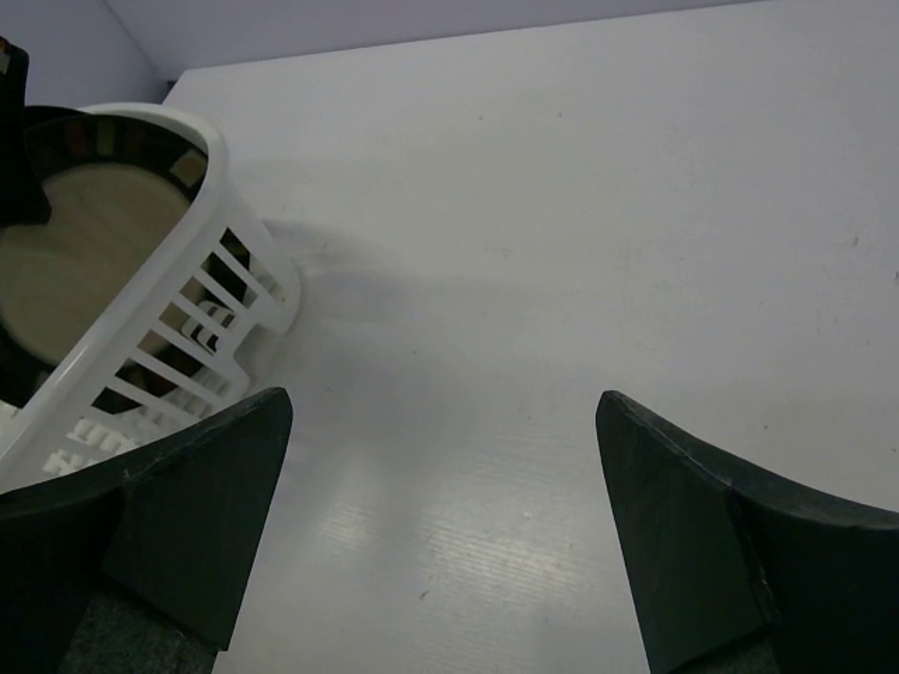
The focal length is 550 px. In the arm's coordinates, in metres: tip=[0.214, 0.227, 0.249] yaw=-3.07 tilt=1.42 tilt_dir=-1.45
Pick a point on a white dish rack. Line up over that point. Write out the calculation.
White dish rack: pixel (58, 435)
Where the gripper would land: (573, 550)
Error right in the picture ≈ -0.263 m
Error up in the picture ≈ 0.050 m
Picture right, in the arm's axes = (cos(yaw), sin(yaw)) = (cos(-3.07), sin(-3.07)) = (-0.997, -0.072)
Picture up, in the arm's axes = (-sin(yaw), cos(yaw)) = (0.072, -0.997)
Move = error right · picture right + error up · picture up = -0.263 · (-0.997, -0.072) + 0.050 · (0.072, -0.997) = (0.266, -0.031) m
Goal = tip + move = (0.214, 0.227) + (0.266, -0.031) = (0.480, 0.196) m
Distance to move = √(0.266² + (-0.031)²) = 0.268 m
Lined up to begin with (within 0.02 m)? 0.268 ≥ 0.02, so no
